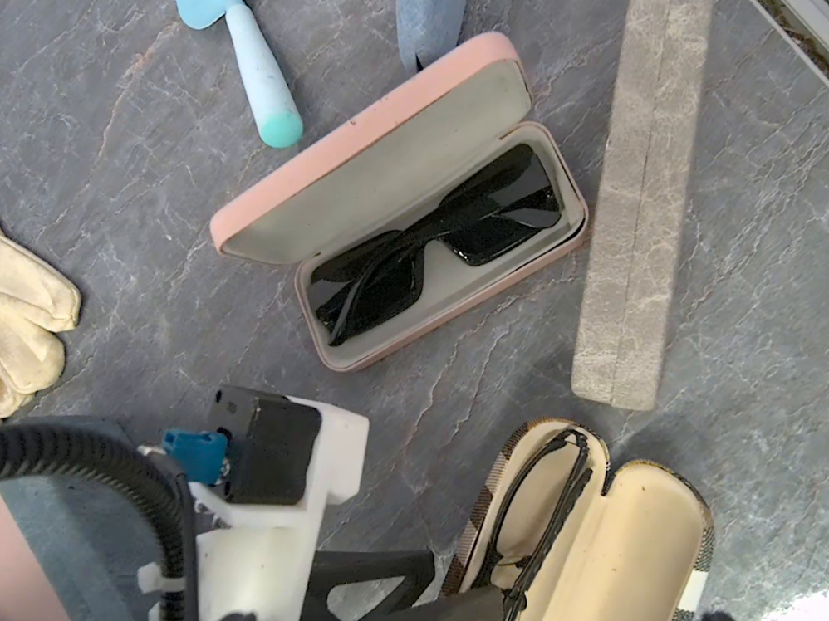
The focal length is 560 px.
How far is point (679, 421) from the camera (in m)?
0.271
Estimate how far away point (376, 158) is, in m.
0.256
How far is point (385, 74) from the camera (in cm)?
33.9
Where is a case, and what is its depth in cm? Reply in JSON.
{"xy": [407, 150], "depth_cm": 26.2}
